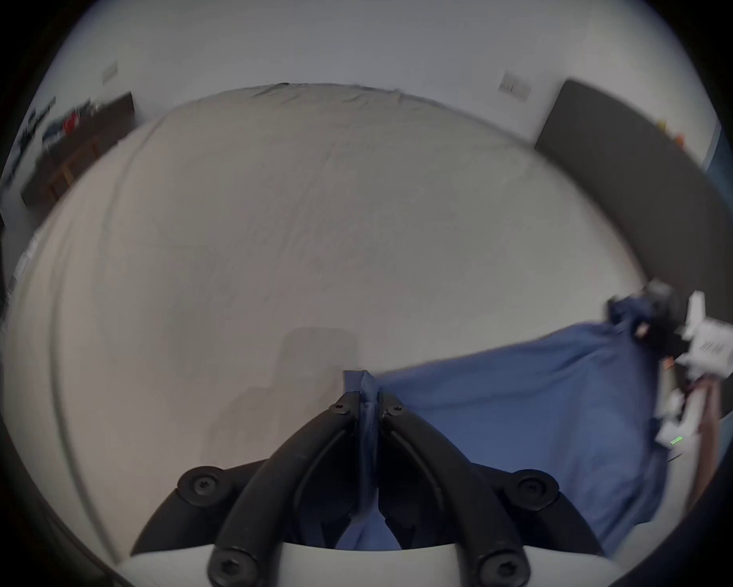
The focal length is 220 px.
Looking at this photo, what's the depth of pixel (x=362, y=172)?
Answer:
0.265m.
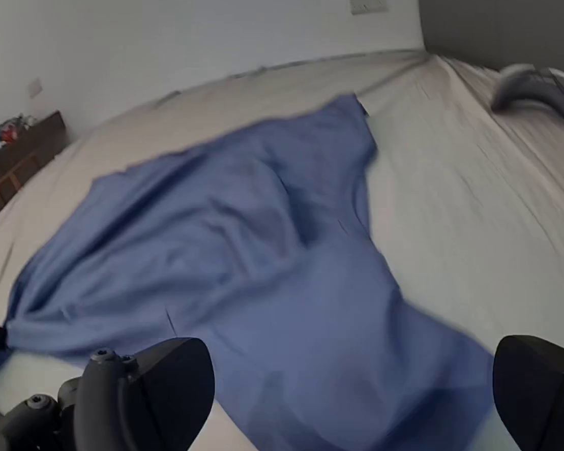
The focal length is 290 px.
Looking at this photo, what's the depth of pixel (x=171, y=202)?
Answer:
0.413m.
